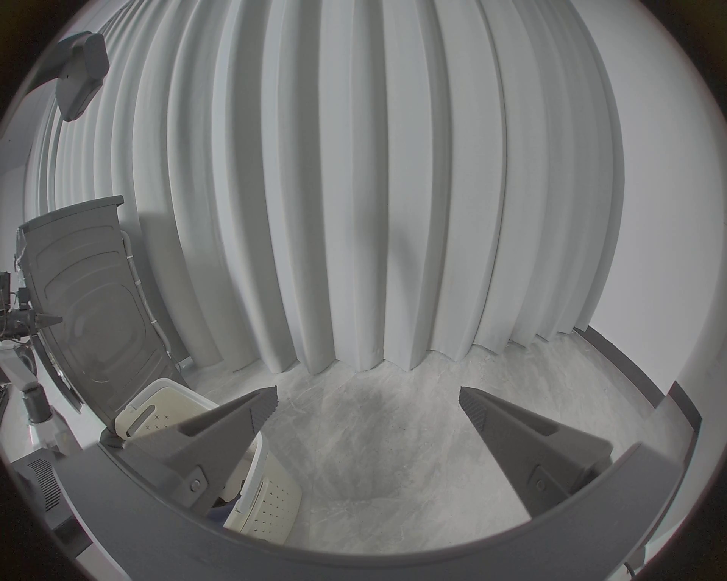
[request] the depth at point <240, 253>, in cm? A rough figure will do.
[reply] The depth is 55 centimeters.
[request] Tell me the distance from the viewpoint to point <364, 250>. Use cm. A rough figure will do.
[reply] That's 60 centimeters.
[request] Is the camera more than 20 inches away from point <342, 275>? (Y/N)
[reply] Y
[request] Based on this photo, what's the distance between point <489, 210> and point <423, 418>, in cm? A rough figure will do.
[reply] Straight line: 74 centimeters.
